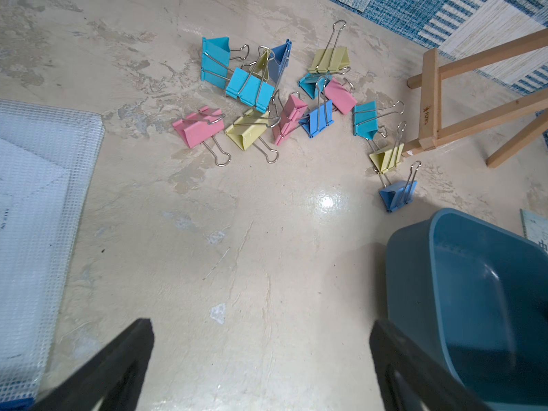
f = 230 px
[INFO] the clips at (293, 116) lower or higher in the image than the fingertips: higher
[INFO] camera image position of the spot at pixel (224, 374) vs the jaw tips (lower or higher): lower
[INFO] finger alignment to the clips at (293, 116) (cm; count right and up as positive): +3.2, +4.8
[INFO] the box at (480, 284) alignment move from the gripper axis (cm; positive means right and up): +30.6, -16.1
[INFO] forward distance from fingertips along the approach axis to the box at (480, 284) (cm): 17.7
